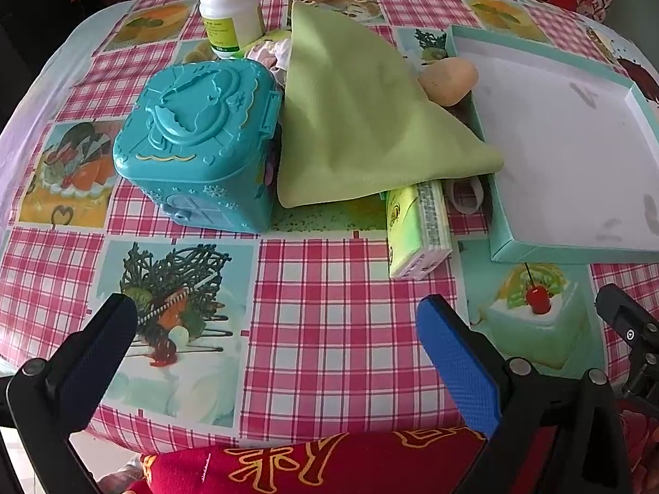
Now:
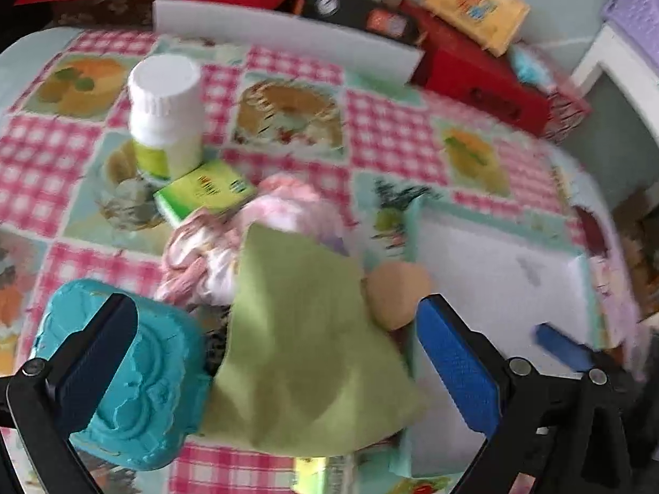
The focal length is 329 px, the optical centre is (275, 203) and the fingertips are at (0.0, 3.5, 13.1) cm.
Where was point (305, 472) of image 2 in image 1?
[397, 228]
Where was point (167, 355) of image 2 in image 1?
[242, 76]
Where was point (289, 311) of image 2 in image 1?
[337, 45]
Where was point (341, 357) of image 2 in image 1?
[399, 99]
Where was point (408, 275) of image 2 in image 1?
[452, 62]
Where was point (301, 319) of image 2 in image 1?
[351, 55]
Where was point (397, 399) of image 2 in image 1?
[468, 141]
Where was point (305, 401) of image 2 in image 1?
[375, 128]
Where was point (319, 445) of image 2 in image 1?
[399, 169]
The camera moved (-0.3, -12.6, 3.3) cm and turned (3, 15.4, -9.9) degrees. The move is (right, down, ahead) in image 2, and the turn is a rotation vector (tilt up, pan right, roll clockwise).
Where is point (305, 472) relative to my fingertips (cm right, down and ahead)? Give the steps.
Match in image 1: (397, 228)
Lens distortion: too large to triangulate
Estimated depth ≈ 14.5 cm
Right of the camera ≈ 1.8 cm
Down from the camera ≈ 15.8 cm
From the fingertips = (right, down, depth) - fingertips = (1.8, 15.8, 14.5) - (0.0, 3.5, 13.1) = (1.8, 12.3, 1.4) cm
Between the fingers? no
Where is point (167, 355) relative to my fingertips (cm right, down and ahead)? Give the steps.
Match in image 1: (242, 76)
Lens distortion: too large to triangulate
Estimated depth ≈ 12.2 cm
Right of the camera ≈ -4.5 cm
Down from the camera ≈ 6.4 cm
From the fingertips = (right, down, depth) - fingertips = (-4.5, 6.4, 12.2) - (0.0, 3.5, 13.1) = (-4.5, 2.9, -0.9) cm
Between the fingers? no
